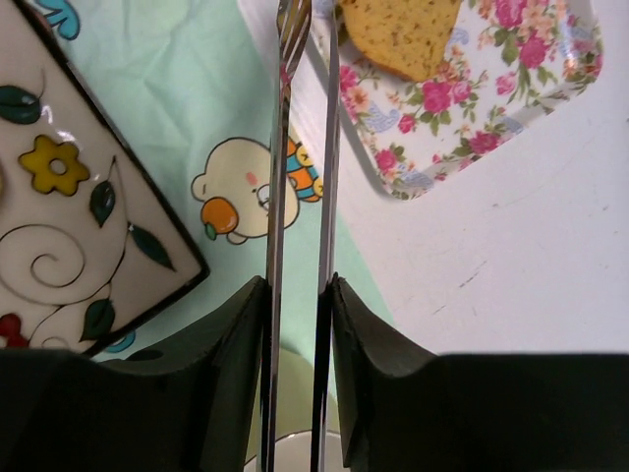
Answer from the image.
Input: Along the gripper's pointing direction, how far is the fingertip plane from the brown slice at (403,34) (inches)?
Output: 6.6 inches.
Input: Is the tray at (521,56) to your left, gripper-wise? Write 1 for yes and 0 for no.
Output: 0
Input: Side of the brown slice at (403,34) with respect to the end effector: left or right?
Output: Right.
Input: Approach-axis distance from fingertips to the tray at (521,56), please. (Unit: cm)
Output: 21.6 centimeters.
